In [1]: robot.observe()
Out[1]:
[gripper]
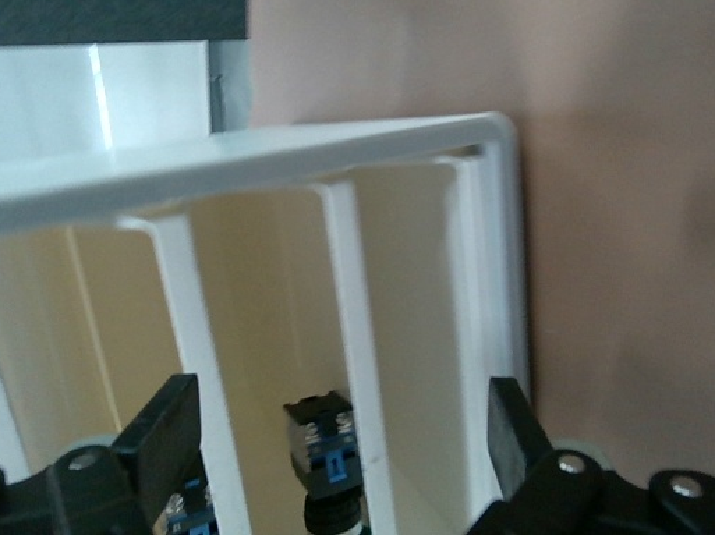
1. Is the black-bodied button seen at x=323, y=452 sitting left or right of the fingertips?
Left.
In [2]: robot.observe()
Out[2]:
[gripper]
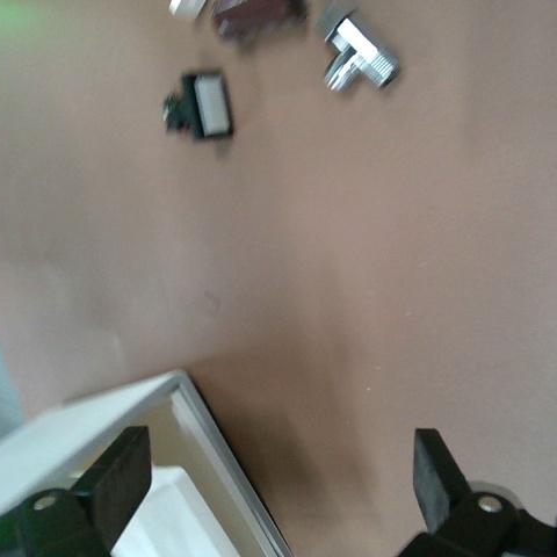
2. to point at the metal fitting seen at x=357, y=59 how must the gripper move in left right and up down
Move 1.6 inches right and 7.5 inches up to align with the metal fitting seen at x=357, y=59.
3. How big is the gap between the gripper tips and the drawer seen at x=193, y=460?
About 16.1 inches.
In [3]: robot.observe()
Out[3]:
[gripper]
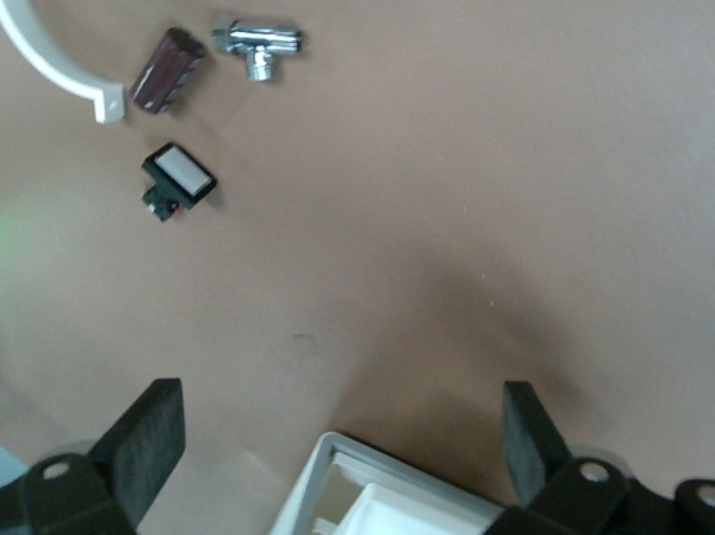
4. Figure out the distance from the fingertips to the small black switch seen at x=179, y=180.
Looks like 11.8 inches.
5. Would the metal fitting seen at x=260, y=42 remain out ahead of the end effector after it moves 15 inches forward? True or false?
false
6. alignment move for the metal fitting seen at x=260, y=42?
Move 2.6 inches left and 6.1 inches up to align with the metal fitting seen at x=260, y=42.
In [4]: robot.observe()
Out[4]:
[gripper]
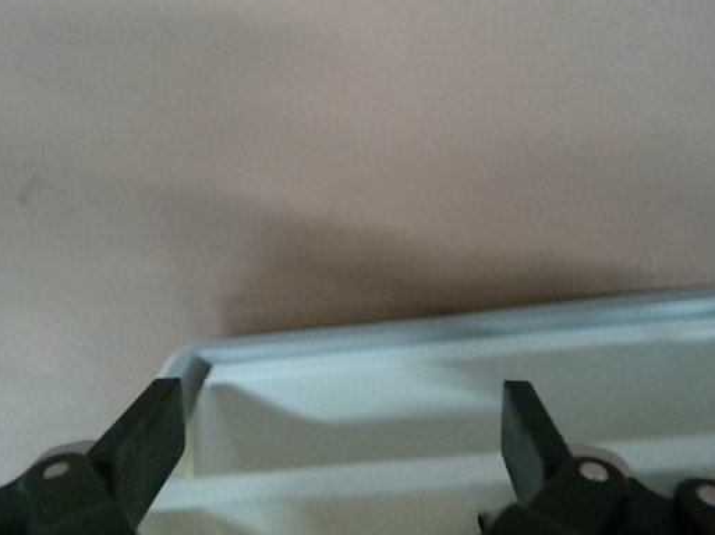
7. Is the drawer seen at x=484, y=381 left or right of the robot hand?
Right!
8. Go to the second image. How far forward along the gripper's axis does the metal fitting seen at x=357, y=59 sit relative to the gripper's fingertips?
Roughly 5.2 inches ahead of the tips.
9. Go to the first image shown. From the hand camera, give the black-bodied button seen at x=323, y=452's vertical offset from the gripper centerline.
You need 2.5 inches down.
